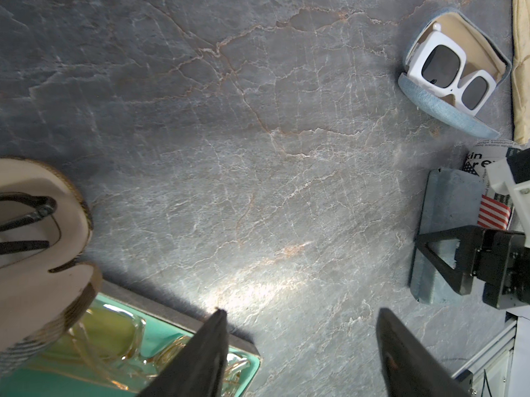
Q: Forward distance along the approach axis, fingertips to the flag-printed can seen at [493, 212], in inches? Answer in a sentence.
A: The flag-printed can seen at [493, 212] lies ahead of the gripper tips, along the gripper axis, by 7.2 inches.
Q: lateral delta fingertips to the flag-printed can seen at [493, 212]
In inches, please. Answer in a sentence.
A: Seen from the wrist camera, the flag-printed can seen at [493, 212] is offset from the fingertips by 9.9 inches right.
